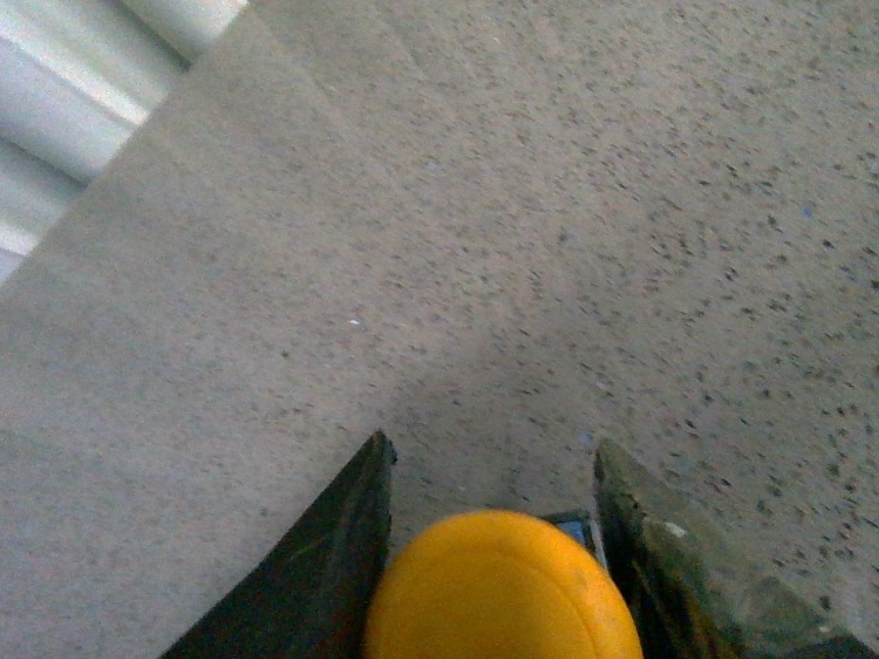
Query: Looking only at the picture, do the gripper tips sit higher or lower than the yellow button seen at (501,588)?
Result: higher
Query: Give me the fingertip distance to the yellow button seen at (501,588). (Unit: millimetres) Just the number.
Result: 36
